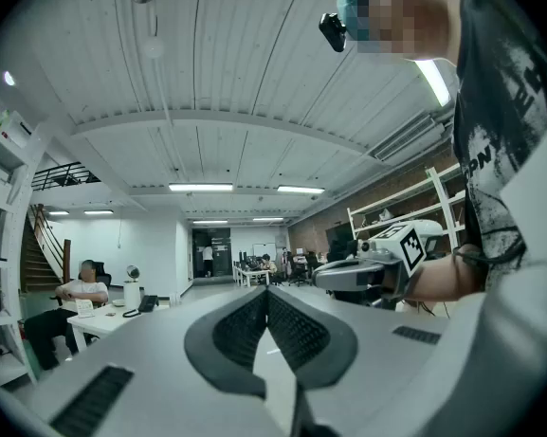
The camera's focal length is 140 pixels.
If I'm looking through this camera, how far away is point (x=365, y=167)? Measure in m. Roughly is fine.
About 3.03 m.
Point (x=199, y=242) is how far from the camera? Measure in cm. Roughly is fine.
I'd say 500 cm.
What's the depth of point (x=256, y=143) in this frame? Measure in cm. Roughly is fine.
I'd estimate 217 cm.
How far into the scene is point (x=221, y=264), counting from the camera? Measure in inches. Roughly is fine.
Looks like 198 in.
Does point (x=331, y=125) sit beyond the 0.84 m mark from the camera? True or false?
true
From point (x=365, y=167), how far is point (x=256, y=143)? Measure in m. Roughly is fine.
2.64 m
